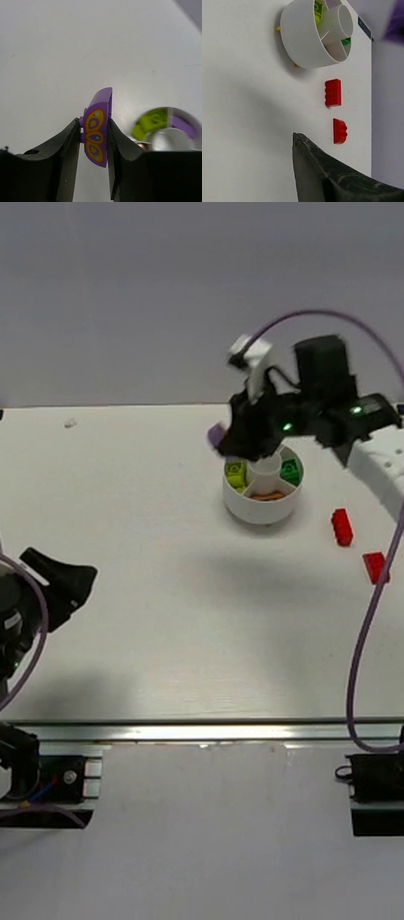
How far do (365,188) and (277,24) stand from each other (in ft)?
1.64

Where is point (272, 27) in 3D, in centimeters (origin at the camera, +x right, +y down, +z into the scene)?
(-6.1, -14.6, 52.0)

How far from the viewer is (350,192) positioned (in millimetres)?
65

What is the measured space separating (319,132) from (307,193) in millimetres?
516

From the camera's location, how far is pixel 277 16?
0.54 meters

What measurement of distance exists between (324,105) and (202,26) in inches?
14.19

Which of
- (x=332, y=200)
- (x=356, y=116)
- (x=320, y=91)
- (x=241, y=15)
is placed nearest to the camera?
(x=332, y=200)

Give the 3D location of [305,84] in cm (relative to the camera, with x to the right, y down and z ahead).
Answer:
(0.4, -3.5, 59.2)

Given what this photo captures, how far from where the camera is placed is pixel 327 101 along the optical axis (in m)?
0.65

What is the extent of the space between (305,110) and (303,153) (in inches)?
18.35

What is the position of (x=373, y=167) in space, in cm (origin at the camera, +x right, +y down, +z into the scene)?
(22.3, 21.5, 88.6)

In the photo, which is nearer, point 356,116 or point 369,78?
point 356,116

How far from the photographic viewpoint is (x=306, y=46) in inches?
19.35

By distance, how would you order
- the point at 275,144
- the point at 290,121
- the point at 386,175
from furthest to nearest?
the point at 386,175 > the point at 290,121 > the point at 275,144

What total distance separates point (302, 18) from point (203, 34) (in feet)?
0.61

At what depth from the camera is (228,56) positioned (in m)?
0.41

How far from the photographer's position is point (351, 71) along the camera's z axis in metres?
0.81

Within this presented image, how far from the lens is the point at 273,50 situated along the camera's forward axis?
1.677 ft

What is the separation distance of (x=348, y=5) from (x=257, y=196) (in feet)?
2.17

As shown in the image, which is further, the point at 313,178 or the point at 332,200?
the point at 313,178

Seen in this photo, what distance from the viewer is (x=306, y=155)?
0.348ft

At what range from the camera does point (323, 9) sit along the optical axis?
509mm

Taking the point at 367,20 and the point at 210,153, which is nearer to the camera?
the point at 210,153
